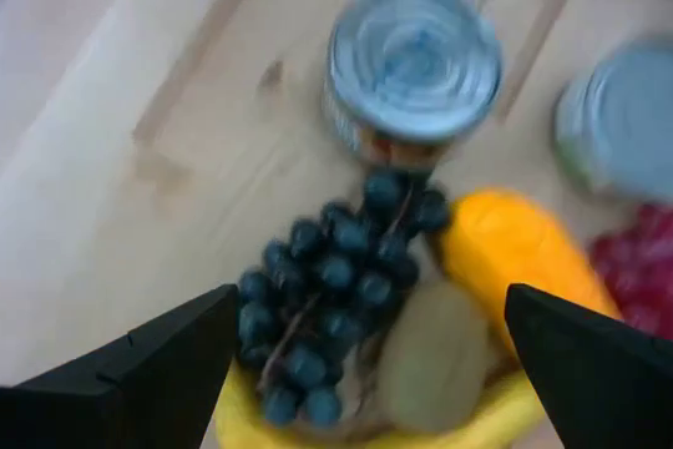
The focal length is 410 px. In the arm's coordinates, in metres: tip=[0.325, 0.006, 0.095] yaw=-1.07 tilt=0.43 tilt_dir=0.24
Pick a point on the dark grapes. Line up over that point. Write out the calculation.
Dark grapes: pixel (335, 293)
Where the gripper would land: (343, 282)
Gap right in the image ≈ -0.003 m
Gap up in the image ≈ -0.005 m
Image right, in the arm's axes = (cos(yaw), sin(yaw)) = (cos(-1.07), sin(-1.07)) = (0.480, -0.877)
Image up, in the arm's axes = (-sin(yaw), cos(yaw)) = (0.877, 0.480)
Move = gap right · image right + gap up · image up = -0.003 · (0.480, -0.877) + (-0.005) · (0.877, 0.480) = (-0.006, 0.000) m
Goal = tip + move = (0.325, 0.006) + (-0.006, 0.000) = (0.319, 0.006) m
Distance to move = √((-0.006)² + 0.000²) = 0.006 m
Lined up already (within 0.02 m)? 0.006 < 0.02, so yes
